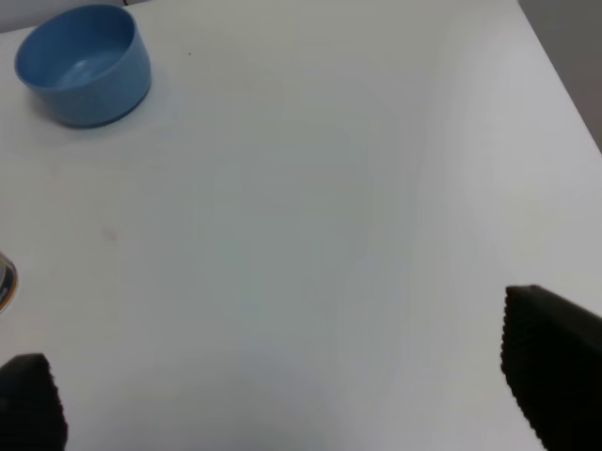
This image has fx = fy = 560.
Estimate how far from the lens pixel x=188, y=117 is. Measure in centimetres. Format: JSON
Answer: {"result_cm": 51.6}
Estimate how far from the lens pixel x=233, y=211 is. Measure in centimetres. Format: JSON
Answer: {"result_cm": 44.4}
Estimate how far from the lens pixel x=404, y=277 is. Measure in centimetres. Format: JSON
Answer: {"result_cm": 38.8}
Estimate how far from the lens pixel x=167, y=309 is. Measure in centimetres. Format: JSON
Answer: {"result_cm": 39.9}
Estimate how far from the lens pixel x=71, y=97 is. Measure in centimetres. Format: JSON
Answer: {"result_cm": 48.6}
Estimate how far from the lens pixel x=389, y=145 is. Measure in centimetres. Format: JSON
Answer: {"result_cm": 46.2}
